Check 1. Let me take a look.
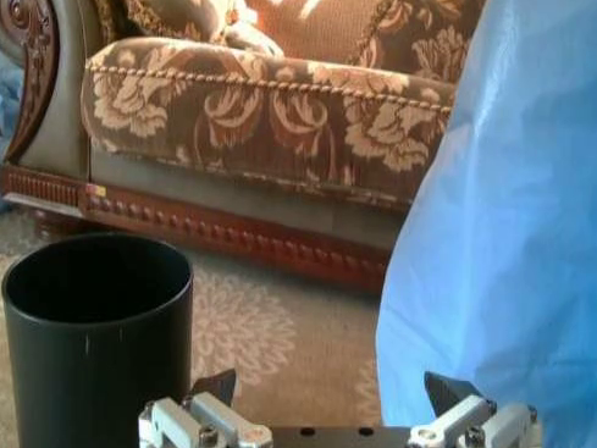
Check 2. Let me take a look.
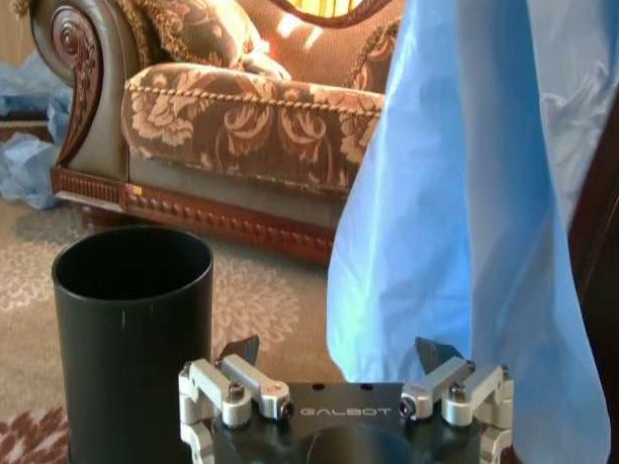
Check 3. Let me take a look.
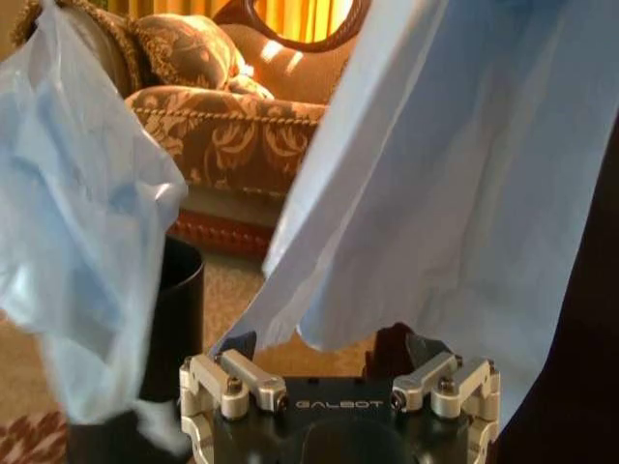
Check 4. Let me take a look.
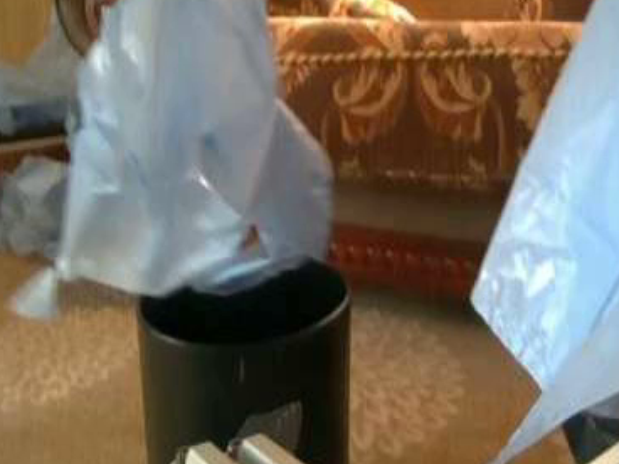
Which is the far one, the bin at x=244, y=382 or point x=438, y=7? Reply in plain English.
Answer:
As for the bin at x=244, y=382 and point x=438, y=7, the farther away is point x=438, y=7.
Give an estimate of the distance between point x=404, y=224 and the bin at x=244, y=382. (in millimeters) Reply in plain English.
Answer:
The straight-line distance between point x=404, y=224 and the bin at x=244, y=382 is 647 mm.
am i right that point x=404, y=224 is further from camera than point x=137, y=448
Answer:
Yep.
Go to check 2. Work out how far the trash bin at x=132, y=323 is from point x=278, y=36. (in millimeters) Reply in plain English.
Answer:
The distance from the trash bin at x=132, y=323 to point x=278, y=36 is 1522 mm.
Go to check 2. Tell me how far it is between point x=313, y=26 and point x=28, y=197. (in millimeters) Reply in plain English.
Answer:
Point x=313, y=26 and point x=28, y=197 sit about 1364 mm from each other.
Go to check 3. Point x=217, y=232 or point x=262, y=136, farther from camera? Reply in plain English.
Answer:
Between point x=217, y=232 and point x=262, y=136, the one lying at greater depth is point x=217, y=232.
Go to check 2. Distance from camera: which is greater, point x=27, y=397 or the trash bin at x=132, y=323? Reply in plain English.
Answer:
Comparing the trash bin at x=132, y=323 and point x=27, y=397, the more distant object is point x=27, y=397.
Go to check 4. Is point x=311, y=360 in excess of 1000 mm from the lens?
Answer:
Nope.
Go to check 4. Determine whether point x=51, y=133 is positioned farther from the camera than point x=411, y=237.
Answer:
Yep.
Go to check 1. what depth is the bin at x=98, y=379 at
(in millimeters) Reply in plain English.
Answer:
Relative to the camera, the bin at x=98, y=379 sits at a depth of 431 mm.
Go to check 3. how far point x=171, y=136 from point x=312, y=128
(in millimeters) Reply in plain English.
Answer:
The distance separating point x=171, y=136 and point x=312, y=128 is roughly 422 mm.
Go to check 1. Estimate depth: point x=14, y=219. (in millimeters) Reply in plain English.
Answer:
The camera's distance to point x=14, y=219 comes out to 1263 mm.
